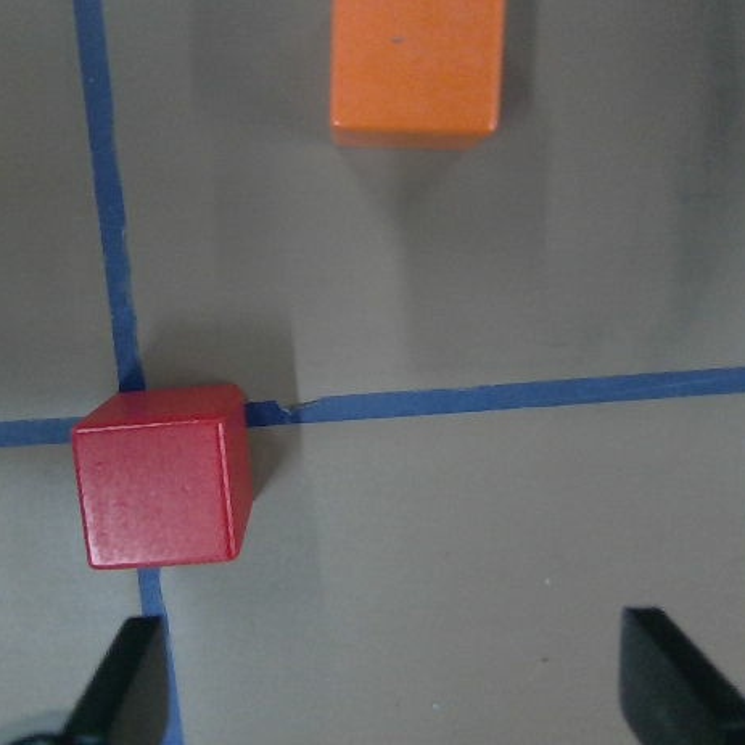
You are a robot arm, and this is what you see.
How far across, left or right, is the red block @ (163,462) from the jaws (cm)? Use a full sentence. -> The sideways correction needed to align the end effector with the red block @ (163,462) is 6.6 cm to the left.
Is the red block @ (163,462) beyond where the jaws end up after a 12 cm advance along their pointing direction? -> no
